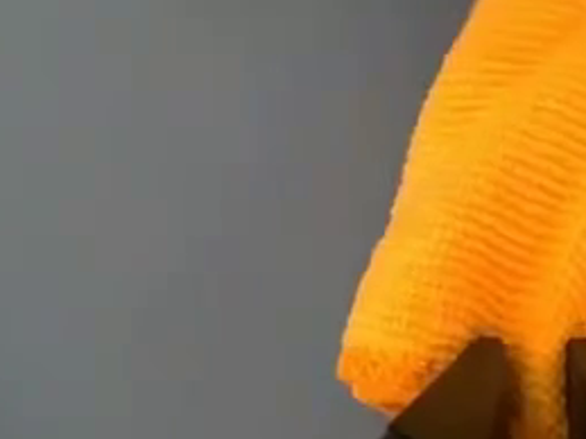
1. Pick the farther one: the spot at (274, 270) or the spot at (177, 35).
Comparing the spot at (274, 270) with the spot at (177, 35), the object at greater depth is the spot at (177, 35).
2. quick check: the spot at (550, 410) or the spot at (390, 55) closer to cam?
Out of the spot at (550, 410) and the spot at (390, 55), closest to the camera is the spot at (550, 410).
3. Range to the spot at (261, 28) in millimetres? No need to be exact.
The spot at (261, 28) appears at a camera distance of 165 millimeters.
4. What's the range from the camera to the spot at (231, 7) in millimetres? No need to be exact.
Relative to the camera, the spot at (231, 7) sits at a depth of 170 millimeters.
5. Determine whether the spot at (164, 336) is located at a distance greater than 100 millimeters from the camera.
Yep.
